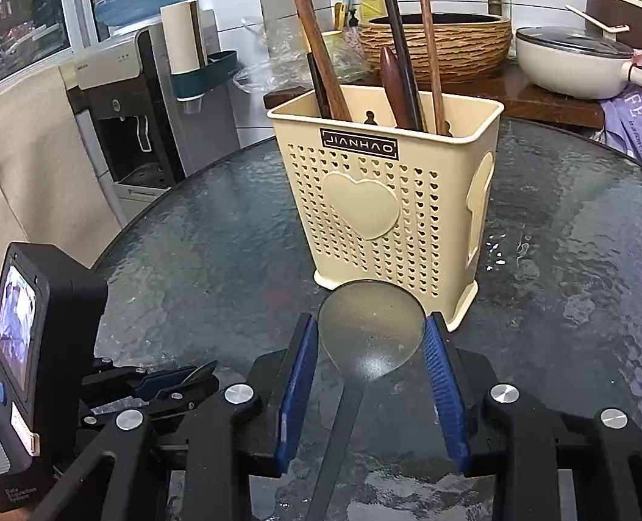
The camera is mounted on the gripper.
point (449,474) compared to point (220,354), nearer:
point (449,474)
range to point (230,134) (m):
1.041
Distance (point (220,354), point (257,508)) (m):
0.130
depth reading for point (400,499) (m):
0.182
camera proximity point (141,116) vs point (613,73):
point (613,73)
point (257,508) camera depth (m):
0.191
spatial distance point (141,116) to point (449,474) (m):
0.933
distance between point (400,499) and point (230,134) (m):
1.044
